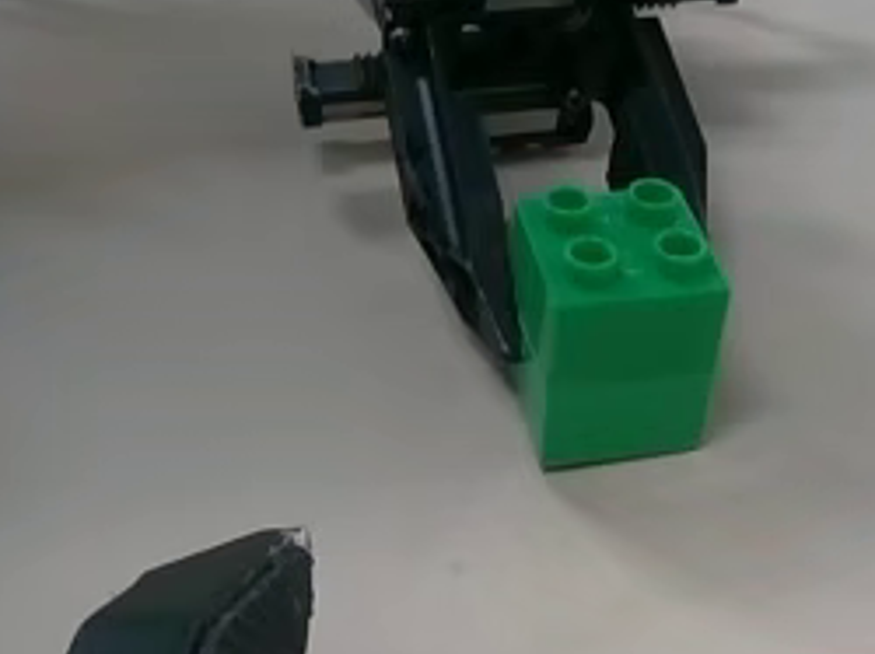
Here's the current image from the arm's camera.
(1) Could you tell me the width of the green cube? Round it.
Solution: Roughly 3 centimetres.
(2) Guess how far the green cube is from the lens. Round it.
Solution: Roughly 22 centimetres.
